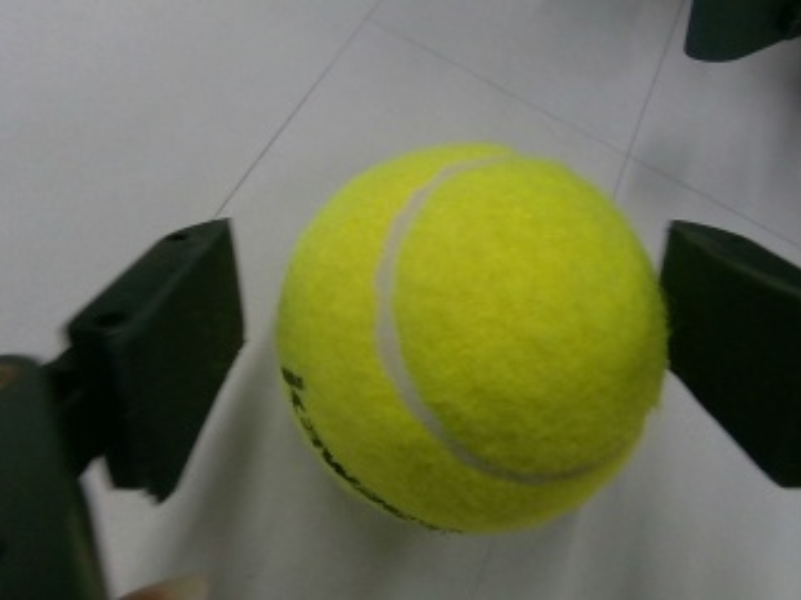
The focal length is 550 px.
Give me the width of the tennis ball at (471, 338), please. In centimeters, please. ~5.3 centimeters
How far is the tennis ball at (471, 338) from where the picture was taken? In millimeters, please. ~63 millimeters
